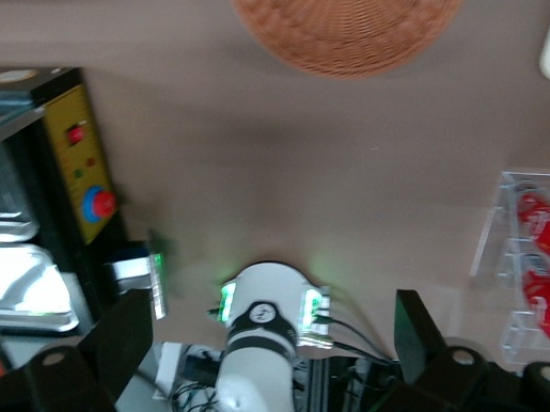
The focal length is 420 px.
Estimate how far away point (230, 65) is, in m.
0.59
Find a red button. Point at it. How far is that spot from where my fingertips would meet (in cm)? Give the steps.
Where the fingertips would meet: pixel (276, 296), depth ≈ 16.3 cm
Red button: pixel (104, 201), depth ≈ 65.4 cm
Forward = object depth - fingertip depth = 65.4 - 16.3 = 49.1 cm
Right of the fingertips ≈ -31.0 cm
Down from the fingertips ≈ 0.7 cm
Total distance = sqrt(forward^2 + right^2 + down^2) = sqrt(49.1^2 + (-31.0)^2 + 0.7^2) = 58.1 cm
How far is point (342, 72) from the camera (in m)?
0.54
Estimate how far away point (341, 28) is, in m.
0.55
